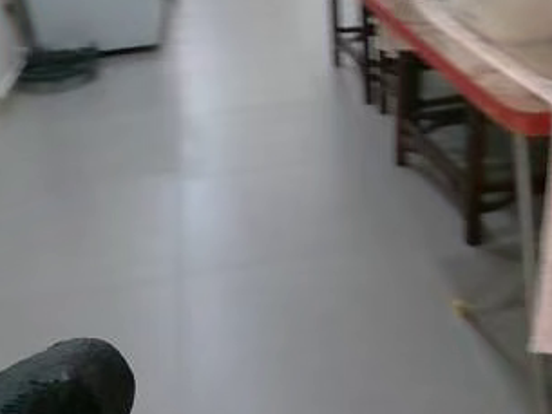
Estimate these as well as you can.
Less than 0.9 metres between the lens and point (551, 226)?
Yes
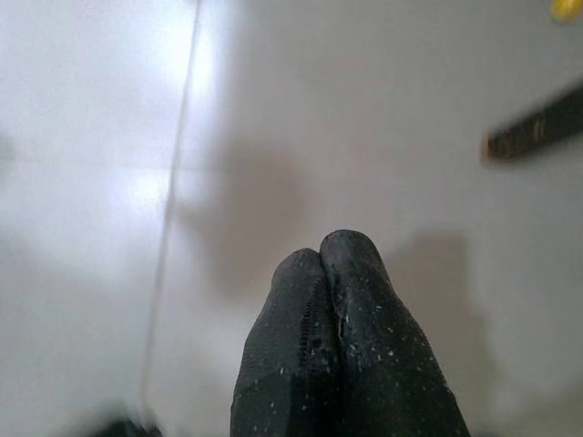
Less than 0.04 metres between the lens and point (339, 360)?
No
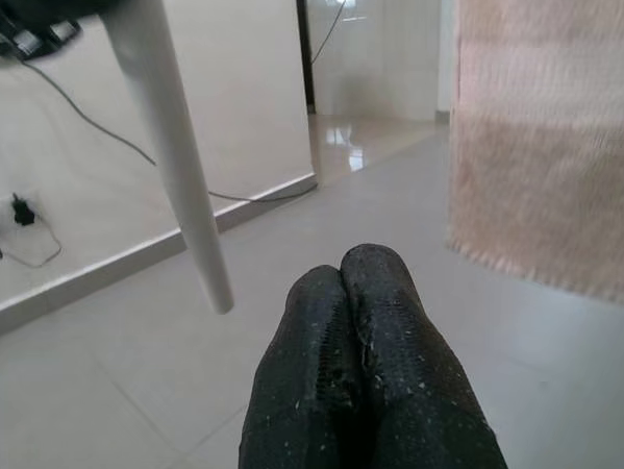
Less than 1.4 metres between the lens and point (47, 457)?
Yes
